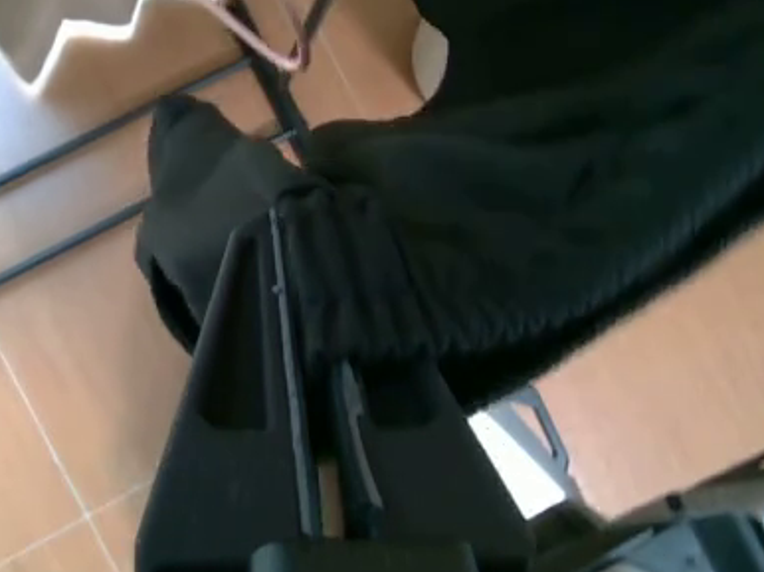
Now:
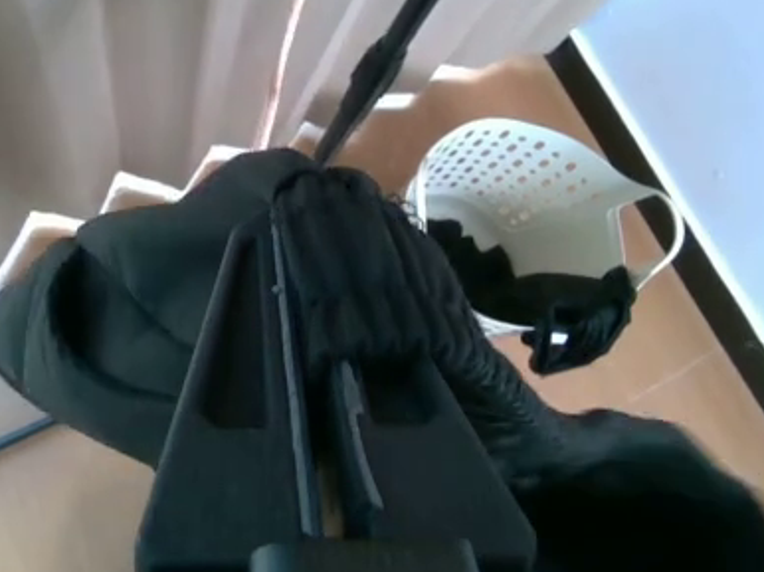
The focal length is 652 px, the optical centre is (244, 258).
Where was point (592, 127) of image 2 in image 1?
out of view
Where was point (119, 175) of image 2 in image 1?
out of view
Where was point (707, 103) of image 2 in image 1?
out of view
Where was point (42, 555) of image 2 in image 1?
[111, 344]
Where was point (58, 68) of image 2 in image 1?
out of view
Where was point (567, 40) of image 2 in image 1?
out of view
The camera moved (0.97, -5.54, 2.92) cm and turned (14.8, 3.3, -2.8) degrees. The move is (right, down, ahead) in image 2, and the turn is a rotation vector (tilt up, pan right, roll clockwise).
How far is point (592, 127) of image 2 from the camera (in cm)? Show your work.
Match in image 1: out of view, so can't triangulate
Depth by eye ≈ 159.1 cm
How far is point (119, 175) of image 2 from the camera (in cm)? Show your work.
Match in image 1: out of view, so can't triangulate
Depth by eye ≈ 129.8 cm
